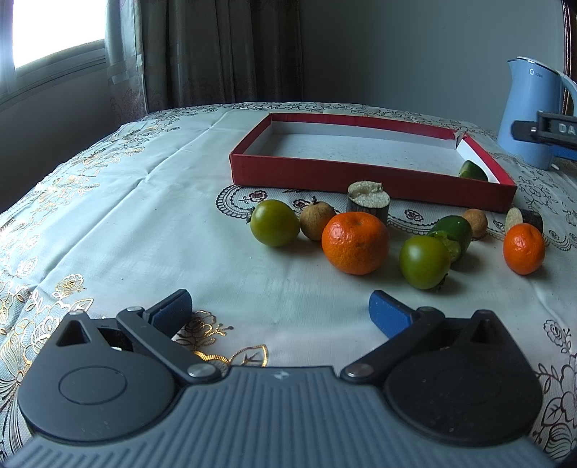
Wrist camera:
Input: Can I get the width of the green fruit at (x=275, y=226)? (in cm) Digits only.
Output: 3.5
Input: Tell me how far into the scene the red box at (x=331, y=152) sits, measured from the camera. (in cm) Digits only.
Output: 33.8
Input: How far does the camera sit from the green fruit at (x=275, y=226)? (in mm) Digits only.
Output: 183
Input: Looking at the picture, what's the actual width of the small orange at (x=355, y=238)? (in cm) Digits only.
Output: 4.4
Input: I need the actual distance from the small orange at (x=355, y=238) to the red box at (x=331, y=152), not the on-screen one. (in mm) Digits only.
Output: 207
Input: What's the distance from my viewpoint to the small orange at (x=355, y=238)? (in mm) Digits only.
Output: 161
